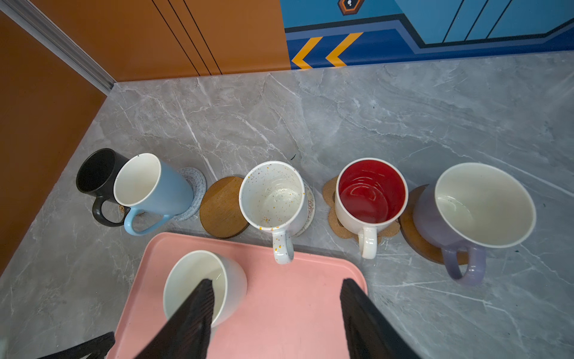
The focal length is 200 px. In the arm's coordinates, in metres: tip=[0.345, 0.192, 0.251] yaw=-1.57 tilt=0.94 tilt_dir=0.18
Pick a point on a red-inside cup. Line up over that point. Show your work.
Red-inside cup: at (371, 189)
Going straight down, the gripper lands at: (314, 281)
Offset right in the picture ≈ 0.099 m
Offset up in the picture ≈ 0.122 m
Picture right, in the arm's axes = (cos(yaw), sin(yaw)) = (cos(-1.57), sin(-1.57)) = (0.001, -1.000)
Picture up, in the arm's axes = (-sin(yaw), cos(yaw)) = (1.000, 0.001)
Move = offset right × picture right + offset up × picture up = 0.099 × (0.001, -1.000) + 0.122 × (1.000, 0.001) = (0.122, -0.099) m
New position = tip + move = (0.345, 0.192) + (0.122, -0.099) = (0.467, 0.093) m
Length of the move = √(0.122² + (-0.099)²) = 0.157 m
Lined up to begin with (within 0.02 m)? 0.157 ≥ 0.02, so no
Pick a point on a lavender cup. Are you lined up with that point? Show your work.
Lavender cup: at (478, 205)
Going straight down, the gripper lands at: (314, 281)
Offset right in the picture ≈ 0.223 m
Offset up in the picture ≈ 0.084 m
Picture right, in the arm's axes = (cos(yaw), sin(yaw)) = (cos(-1.57), sin(-1.57)) = (0.001, -1.000)
Picture up, in the arm's axes = (-sin(yaw), cos(yaw)) = (1.000, 0.001)
Move = offset right × picture right + offset up × picture up = 0.223 × (0.001, -1.000) + 0.084 × (1.000, 0.001) = (0.084, -0.223) m
New position = tip + move = (0.345, 0.192) + (0.084, -0.223) = (0.429, -0.031) m
Length of the move = √(0.084² + (-0.223)²) = 0.238 m
Lined up (within 0.02 m)? 0.238 ≥ 0.02, so no
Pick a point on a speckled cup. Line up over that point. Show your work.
Speckled cup: at (271, 194)
Going straight down, the gripper lands at: (314, 281)
Offset right in the picture ≈ -0.064 m
Offset up in the picture ≈ 0.131 m
Picture right, in the arm's axes = (cos(yaw), sin(yaw)) = (cos(-1.57), sin(-1.57)) = (0.001, -1.000)
Picture up, in the arm's axes = (-sin(yaw), cos(yaw)) = (1.000, 0.001)
Move = offset right × picture right + offset up × picture up = -0.064 × (0.001, -1.000) + 0.131 × (1.000, 0.001) = (0.131, 0.064) m
New position = tip + move = (0.345, 0.192) + (0.131, 0.064) = (0.476, 0.256) m
Length of the move = √(0.131² + 0.064²) = 0.146 m
Lined up to begin with (within 0.02 m)? 0.146 ≥ 0.02, so no
